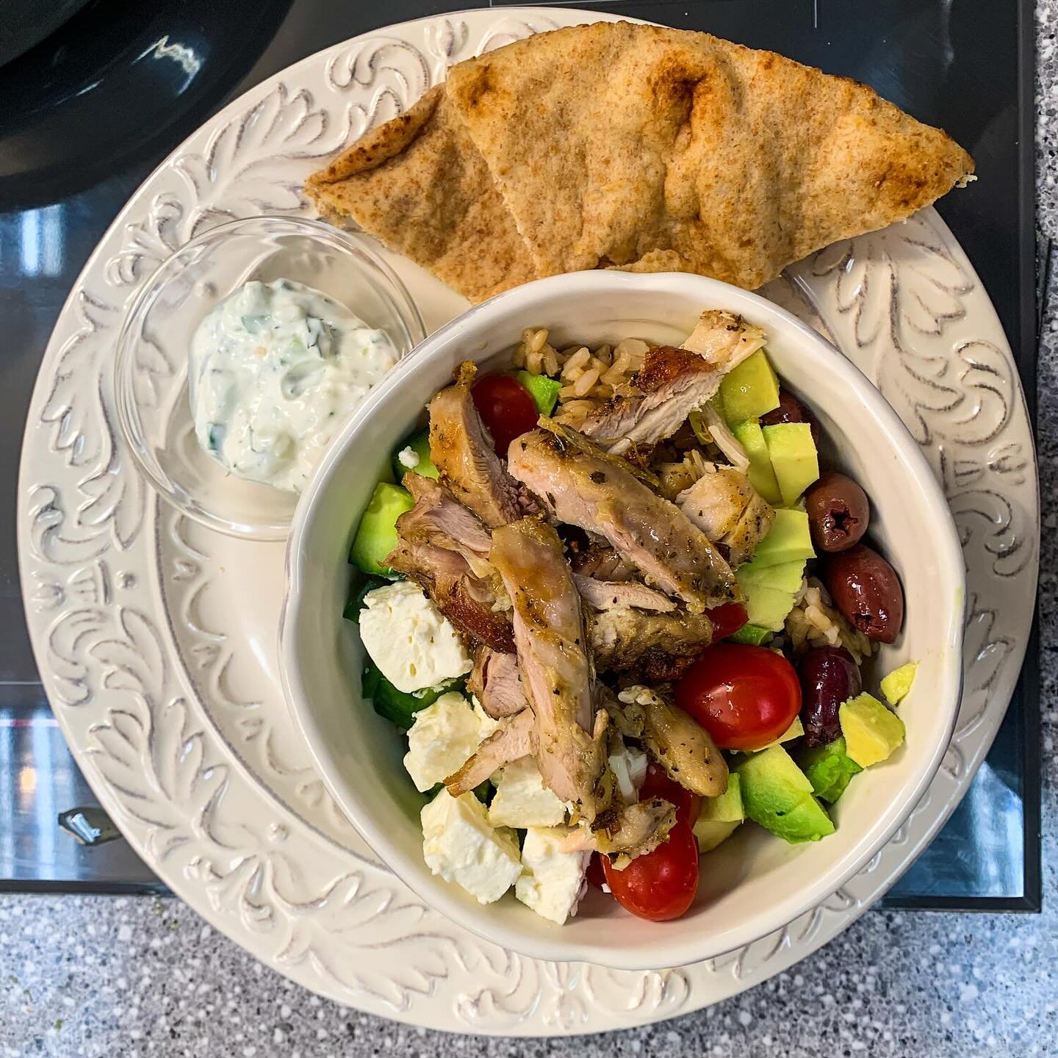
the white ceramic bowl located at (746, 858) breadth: 165 millimetres
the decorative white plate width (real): 286 millimetres
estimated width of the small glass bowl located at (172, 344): 88 millimetres
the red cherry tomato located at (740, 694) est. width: 25 millimetres
